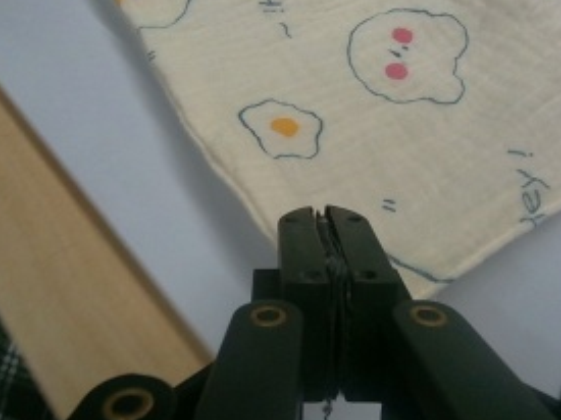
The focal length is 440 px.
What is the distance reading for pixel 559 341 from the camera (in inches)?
5.70

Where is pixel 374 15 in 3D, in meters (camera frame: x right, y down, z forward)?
(0.045, -0.093, 0.213)

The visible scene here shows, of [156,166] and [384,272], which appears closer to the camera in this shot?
[384,272]

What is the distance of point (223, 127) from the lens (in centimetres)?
18.3

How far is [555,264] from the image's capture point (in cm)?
16.4

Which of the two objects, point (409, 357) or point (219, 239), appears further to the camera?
point (219, 239)

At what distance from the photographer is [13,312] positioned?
0.155m

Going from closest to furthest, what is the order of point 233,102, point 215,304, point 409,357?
point 409,357 → point 215,304 → point 233,102

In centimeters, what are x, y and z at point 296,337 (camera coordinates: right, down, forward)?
(0.2, 1.9, 6.7)

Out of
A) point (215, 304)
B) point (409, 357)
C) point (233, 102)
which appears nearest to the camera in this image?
point (409, 357)

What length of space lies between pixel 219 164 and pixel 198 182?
0.036 feet

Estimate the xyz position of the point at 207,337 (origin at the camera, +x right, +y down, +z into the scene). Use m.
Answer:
(-0.025, 0.043, 0.148)

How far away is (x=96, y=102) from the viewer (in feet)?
0.620

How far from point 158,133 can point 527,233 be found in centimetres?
15.1

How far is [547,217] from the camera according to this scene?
0.557 ft

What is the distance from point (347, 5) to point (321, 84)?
1.95 inches

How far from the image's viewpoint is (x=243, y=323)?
71mm

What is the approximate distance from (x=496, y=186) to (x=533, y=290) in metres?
0.043

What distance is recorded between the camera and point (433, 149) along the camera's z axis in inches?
7.29

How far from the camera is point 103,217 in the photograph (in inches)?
6.57

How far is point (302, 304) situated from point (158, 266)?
93 millimetres

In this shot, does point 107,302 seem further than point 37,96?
No

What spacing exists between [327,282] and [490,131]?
0.478 feet
